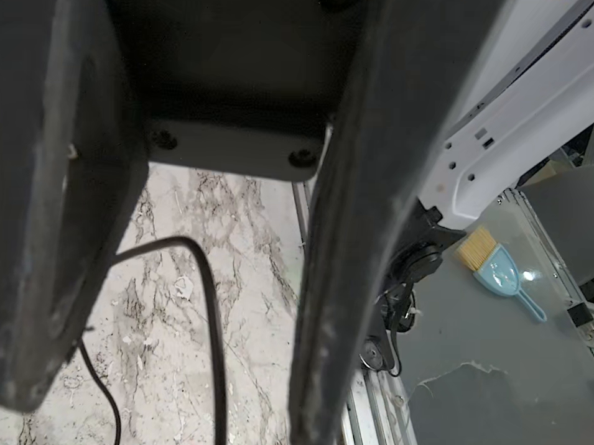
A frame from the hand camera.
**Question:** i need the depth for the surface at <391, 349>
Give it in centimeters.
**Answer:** 48 centimeters

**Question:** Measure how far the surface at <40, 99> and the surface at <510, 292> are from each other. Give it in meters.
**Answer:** 0.74 meters

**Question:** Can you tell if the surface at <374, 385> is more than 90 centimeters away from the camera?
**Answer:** No

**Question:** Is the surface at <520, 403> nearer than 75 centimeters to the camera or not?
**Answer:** Yes

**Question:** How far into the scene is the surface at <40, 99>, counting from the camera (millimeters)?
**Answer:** 55 millimeters

